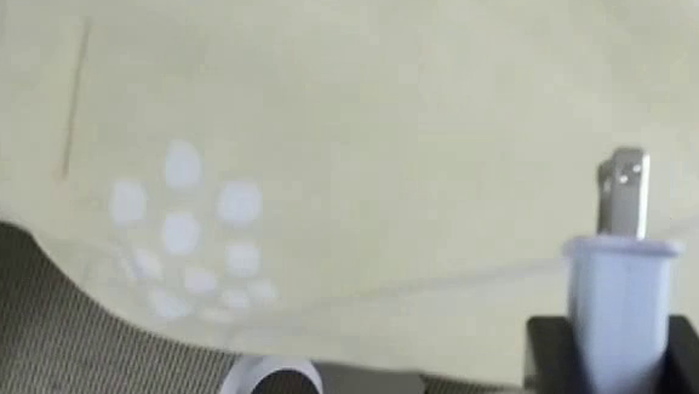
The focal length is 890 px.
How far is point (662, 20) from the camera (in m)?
0.25
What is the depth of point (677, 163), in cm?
25.7
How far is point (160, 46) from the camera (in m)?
0.25
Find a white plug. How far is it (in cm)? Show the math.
Location: (619, 304)
Edge pixels: (568, 304), (668, 317)
Span in pixels = sqrt((668 - 568)**2 + (317 - 304)**2) = 101 px
Physical span ~ 1.7 cm
Distance = focal length * physical span / span in pixels = 890 * 1.7 / 101 = 15.0 cm
